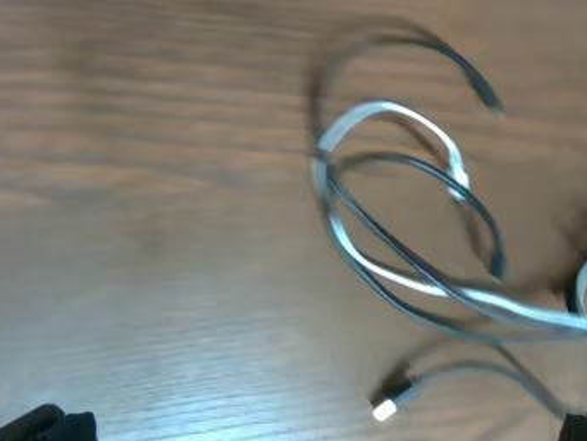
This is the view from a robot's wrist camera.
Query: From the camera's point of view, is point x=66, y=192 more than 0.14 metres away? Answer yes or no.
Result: yes
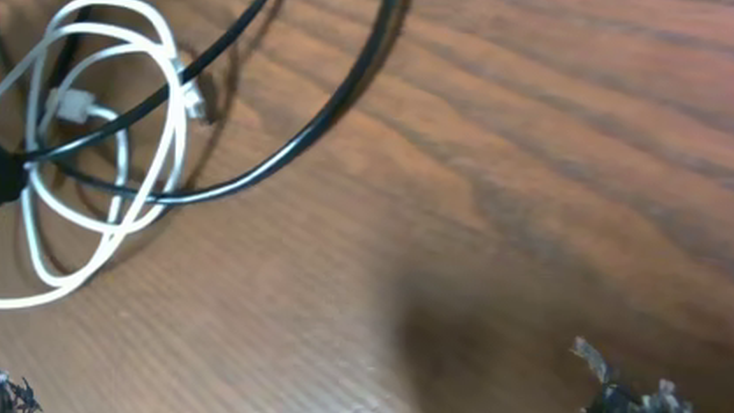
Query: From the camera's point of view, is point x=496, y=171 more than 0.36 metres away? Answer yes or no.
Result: no
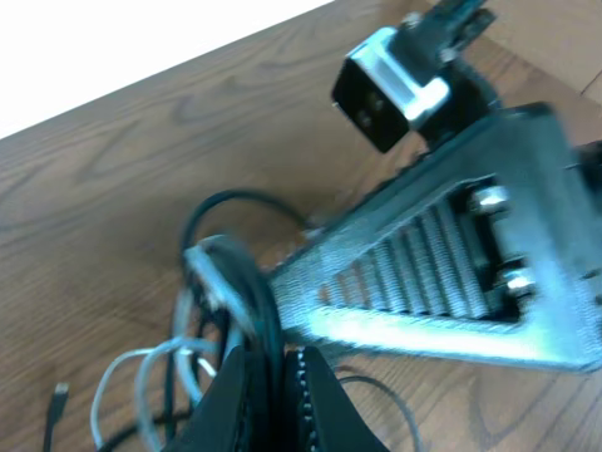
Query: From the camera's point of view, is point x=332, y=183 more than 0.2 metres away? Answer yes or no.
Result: yes
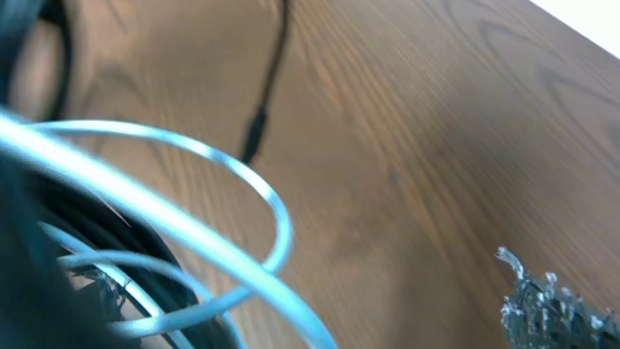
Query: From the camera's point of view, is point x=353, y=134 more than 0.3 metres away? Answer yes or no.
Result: yes
